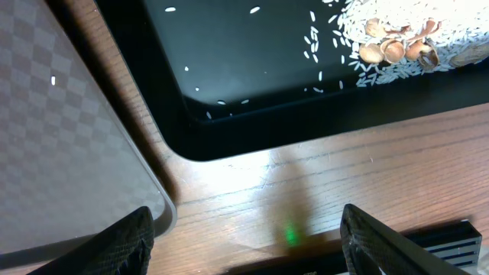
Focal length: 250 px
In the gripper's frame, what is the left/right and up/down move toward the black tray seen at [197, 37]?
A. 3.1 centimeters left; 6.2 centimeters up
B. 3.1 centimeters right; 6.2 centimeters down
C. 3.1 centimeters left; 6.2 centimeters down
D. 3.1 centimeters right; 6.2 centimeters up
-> A
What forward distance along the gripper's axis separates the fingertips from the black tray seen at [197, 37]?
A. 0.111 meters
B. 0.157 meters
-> A
